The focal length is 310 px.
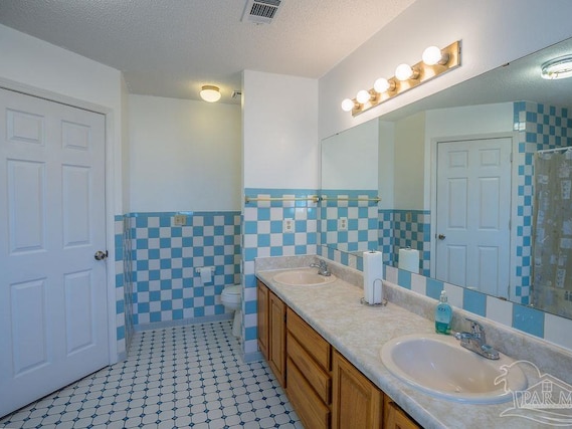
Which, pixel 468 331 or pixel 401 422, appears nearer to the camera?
pixel 401 422

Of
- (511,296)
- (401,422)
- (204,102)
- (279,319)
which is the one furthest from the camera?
(204,102)

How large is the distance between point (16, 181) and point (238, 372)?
196 centimetres

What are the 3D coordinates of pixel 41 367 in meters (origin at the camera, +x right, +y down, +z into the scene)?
(-1.60, 1.00, 2.03)

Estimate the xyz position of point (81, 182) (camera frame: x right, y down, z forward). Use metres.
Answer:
(-1.46, -0.23, 2.21)

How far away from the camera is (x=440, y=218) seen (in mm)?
1443

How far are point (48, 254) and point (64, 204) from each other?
347 millimetres

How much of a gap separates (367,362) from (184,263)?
2489 millimetres

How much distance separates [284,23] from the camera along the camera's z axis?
5.83 ft

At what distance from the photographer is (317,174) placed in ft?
8.63

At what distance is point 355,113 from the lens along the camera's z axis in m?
2.11

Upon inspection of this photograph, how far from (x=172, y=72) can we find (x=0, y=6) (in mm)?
1027

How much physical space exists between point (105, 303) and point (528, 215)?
8.78 ft

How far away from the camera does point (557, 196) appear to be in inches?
39.9

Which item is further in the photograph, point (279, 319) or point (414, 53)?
point (279, 319)

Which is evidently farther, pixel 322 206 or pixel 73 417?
pixel 322 206

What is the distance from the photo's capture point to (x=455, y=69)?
4.48 ft

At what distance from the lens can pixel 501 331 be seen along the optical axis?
1129mm

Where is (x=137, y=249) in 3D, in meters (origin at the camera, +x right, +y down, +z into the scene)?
(-1.46, 0.35, 3.03)

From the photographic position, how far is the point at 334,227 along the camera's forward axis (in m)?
2.40

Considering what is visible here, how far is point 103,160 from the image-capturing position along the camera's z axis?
2.34 metres

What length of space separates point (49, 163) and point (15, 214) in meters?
0.38

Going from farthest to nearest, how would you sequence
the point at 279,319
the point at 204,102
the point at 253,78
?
the point at 204,102, the point at 253,78, the point at 279,319
